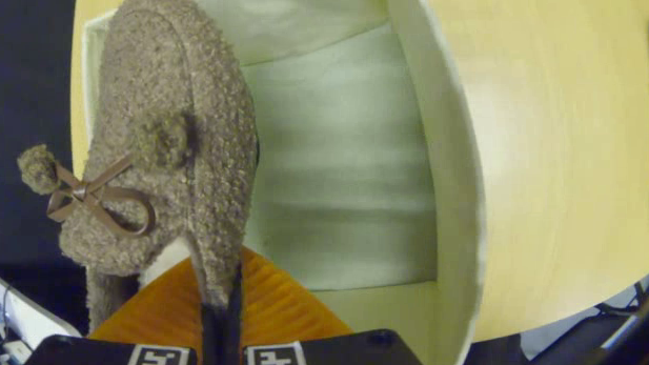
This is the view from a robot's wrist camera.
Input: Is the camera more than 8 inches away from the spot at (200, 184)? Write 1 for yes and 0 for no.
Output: 0
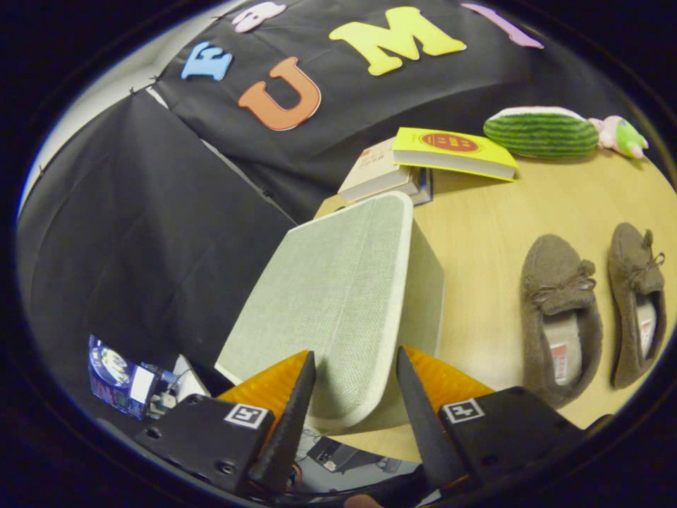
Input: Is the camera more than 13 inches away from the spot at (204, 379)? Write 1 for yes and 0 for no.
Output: 1
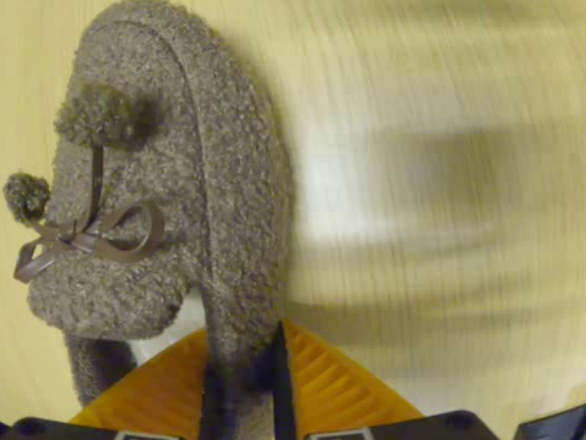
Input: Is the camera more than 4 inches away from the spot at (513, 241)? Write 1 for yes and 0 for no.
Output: 1
